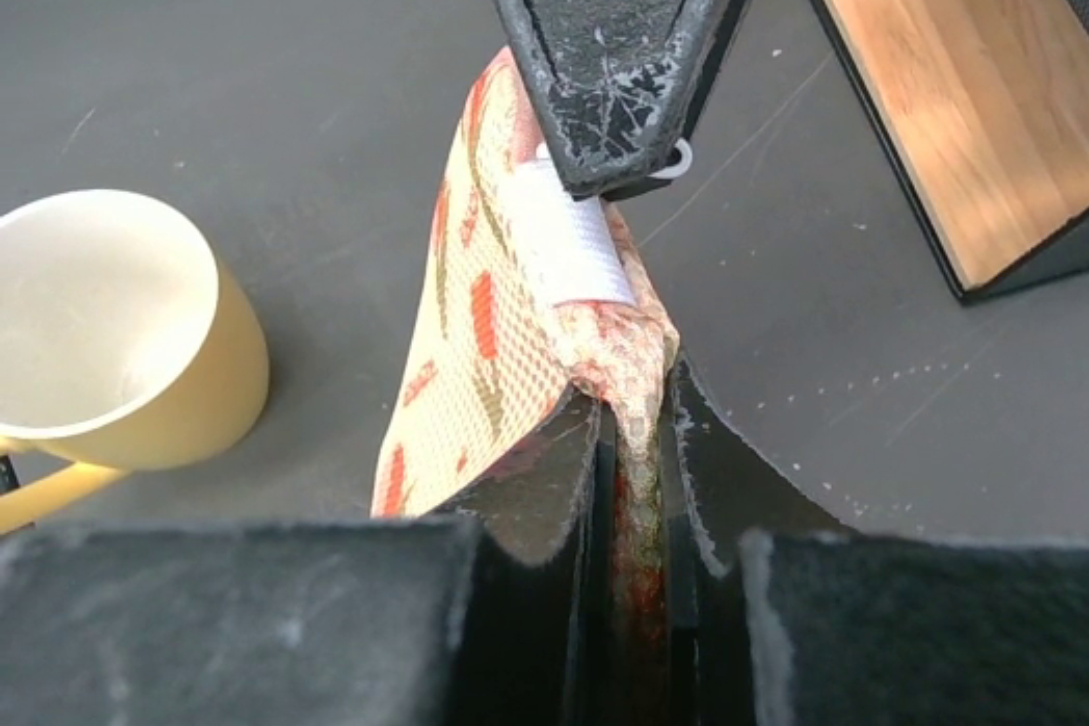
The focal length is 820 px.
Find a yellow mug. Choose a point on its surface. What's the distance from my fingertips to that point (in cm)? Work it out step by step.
Where the fingertips would meet: at (644, 365), depth ≈ 14.9 cm
Yellow mug: at (131, 335), depth ≈ 31.2 cm
Forward = object depth - fingertip depth = 31.2 - 14.9 = 16.3 cm
Right of the fingertips ≈ -20.3 cm
Down from the fingertips ≈ 1.1 cm
Distance = √(forward² + right² + down²) = √(16.3² + (-20.3)² + 1.1²) = 26.1 cm
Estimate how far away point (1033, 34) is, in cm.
47.7
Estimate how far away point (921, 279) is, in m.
0.414
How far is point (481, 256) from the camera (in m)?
0.188
